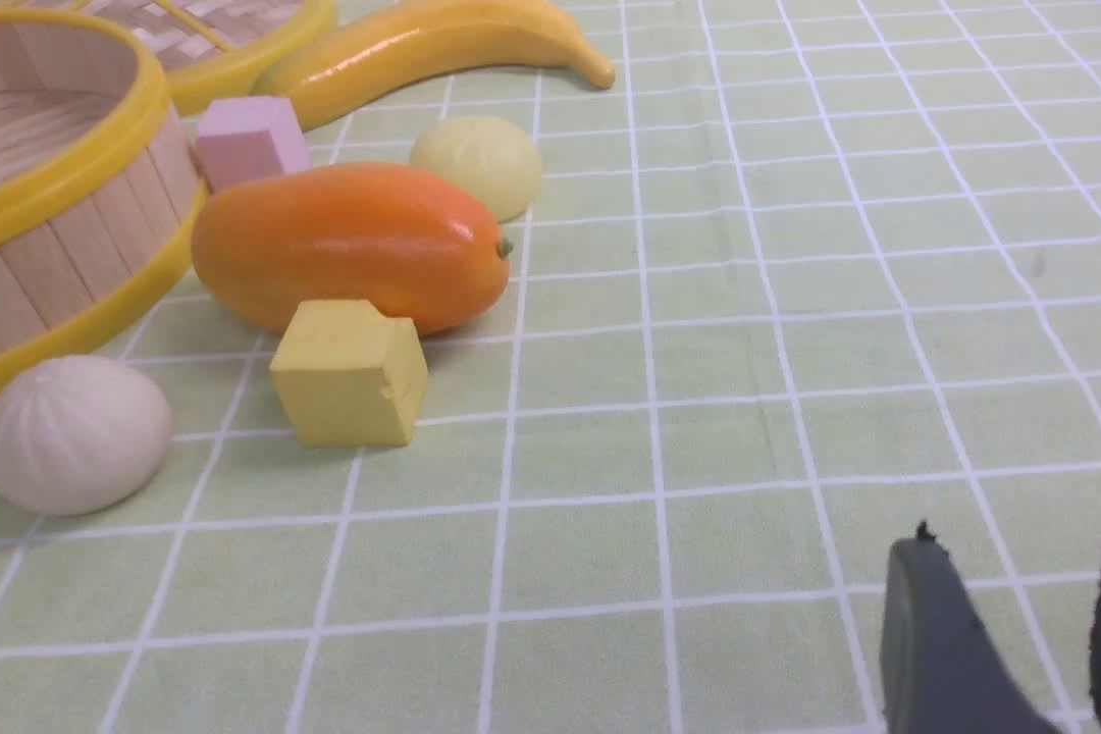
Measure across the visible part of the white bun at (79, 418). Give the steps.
Physical span ≈ 4.9 cm
Opposite edges: (79, 355), (79, 514)
Apparent span = 514 − 355 = 159 px
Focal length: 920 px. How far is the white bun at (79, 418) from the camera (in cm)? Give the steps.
Distance = focal length × physical span ÷ apparent span = 920 × 4.9 ÷ 159 = 28.4 cm
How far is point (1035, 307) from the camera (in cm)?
34.1
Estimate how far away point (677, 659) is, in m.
0.242
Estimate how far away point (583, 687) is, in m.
0.237
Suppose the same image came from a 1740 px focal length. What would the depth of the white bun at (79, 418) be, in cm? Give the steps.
Distance = focal length × physical span ÷ apparent span = 1740 × 4.9 ÷ 159 = 53.6 cm
